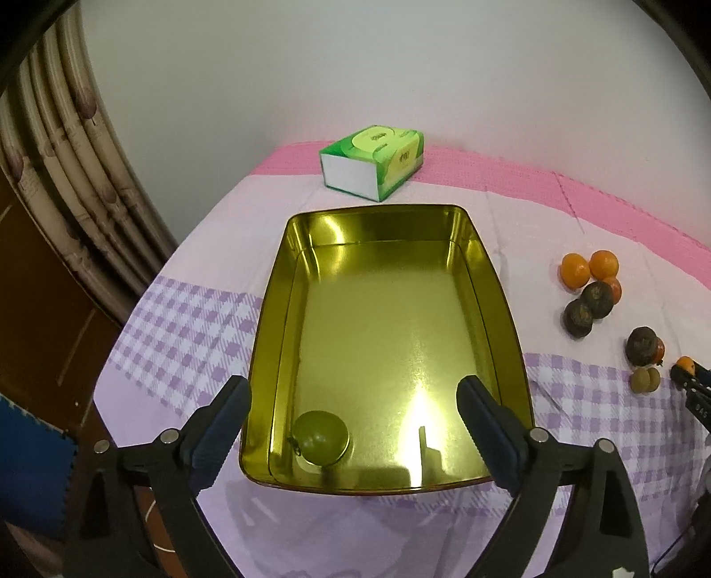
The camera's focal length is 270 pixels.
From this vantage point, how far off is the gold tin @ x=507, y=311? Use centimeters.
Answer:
16.8 centimeters
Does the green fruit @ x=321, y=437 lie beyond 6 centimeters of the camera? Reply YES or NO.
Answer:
YES
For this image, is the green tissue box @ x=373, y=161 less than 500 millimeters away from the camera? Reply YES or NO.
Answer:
YES
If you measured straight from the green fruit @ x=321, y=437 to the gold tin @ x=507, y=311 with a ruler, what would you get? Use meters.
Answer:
0.146 meters
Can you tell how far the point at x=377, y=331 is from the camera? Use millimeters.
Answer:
224 millimeters
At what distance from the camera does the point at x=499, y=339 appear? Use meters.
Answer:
0.183 meters
